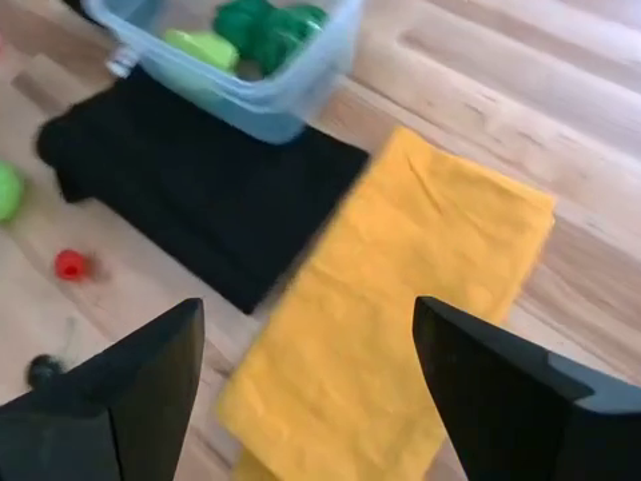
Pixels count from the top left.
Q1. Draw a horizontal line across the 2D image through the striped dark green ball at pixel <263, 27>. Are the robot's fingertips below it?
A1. Yes

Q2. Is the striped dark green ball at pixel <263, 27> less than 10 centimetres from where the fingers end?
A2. No

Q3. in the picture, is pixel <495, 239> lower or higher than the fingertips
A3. Higher

